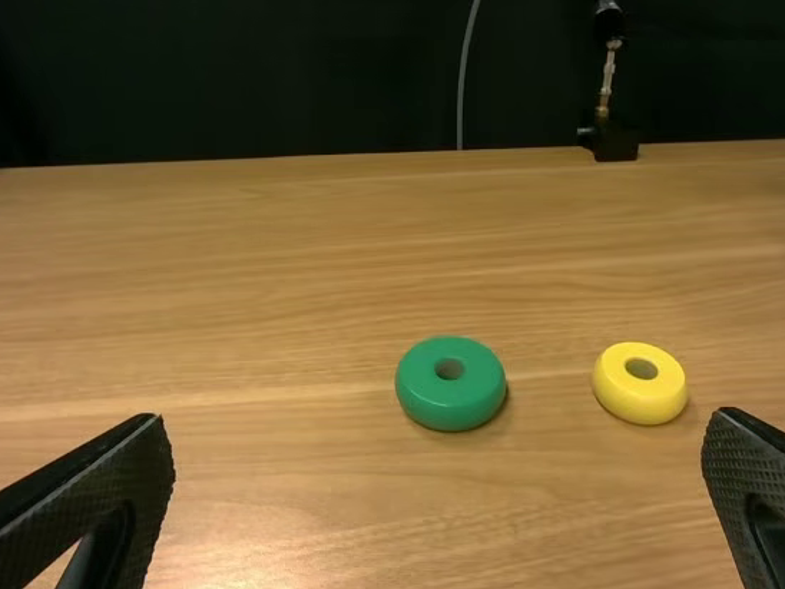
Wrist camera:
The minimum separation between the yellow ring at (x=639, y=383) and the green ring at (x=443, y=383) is 47mm.
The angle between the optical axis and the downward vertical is 55 degrees.
